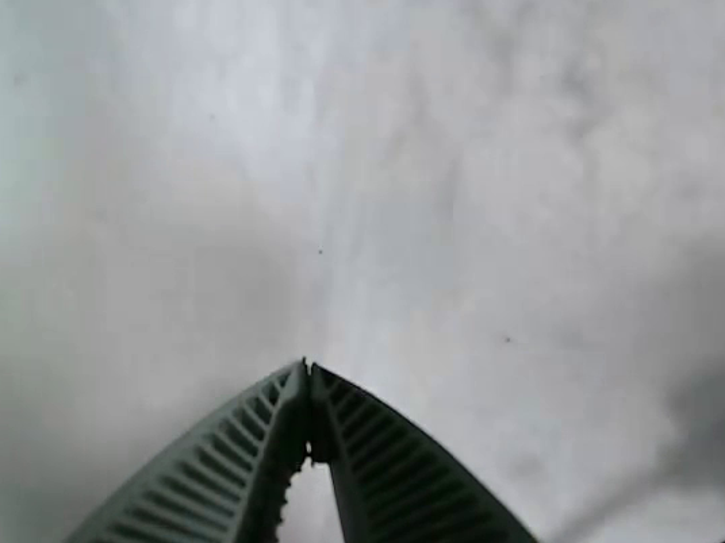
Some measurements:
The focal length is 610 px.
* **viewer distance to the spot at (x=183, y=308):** 157 millimeters
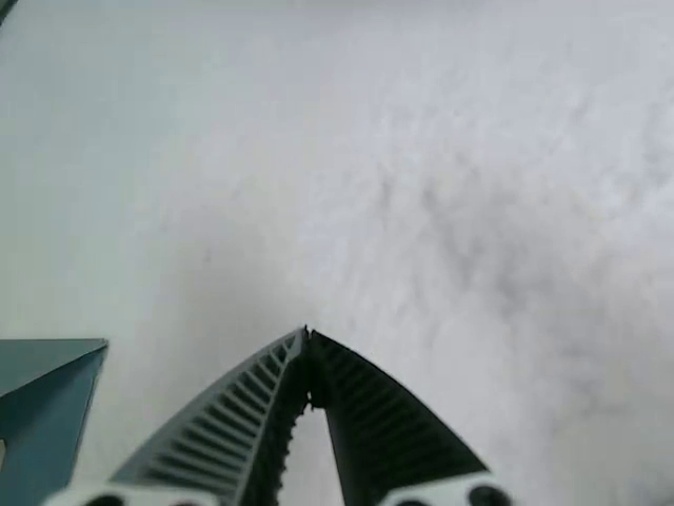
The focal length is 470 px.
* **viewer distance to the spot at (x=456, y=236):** 209 millimeters
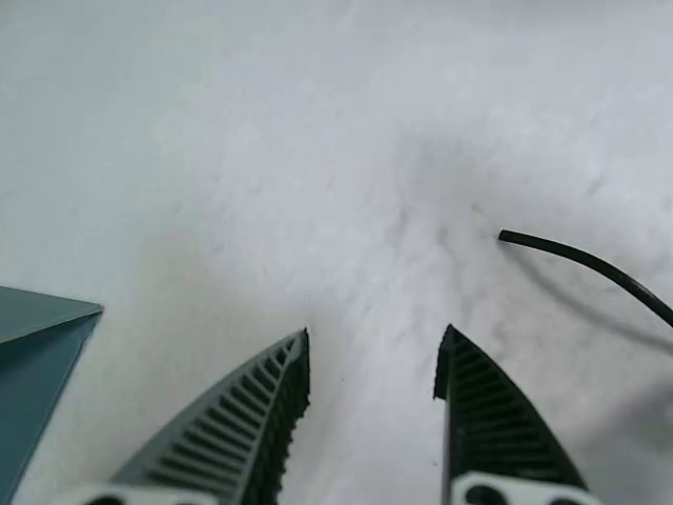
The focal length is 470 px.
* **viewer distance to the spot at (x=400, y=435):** 188 millimeters
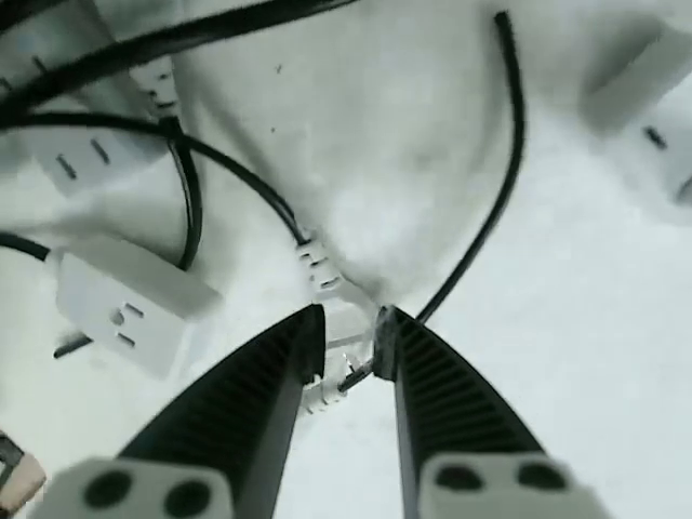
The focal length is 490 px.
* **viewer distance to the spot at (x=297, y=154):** 145 millimeters
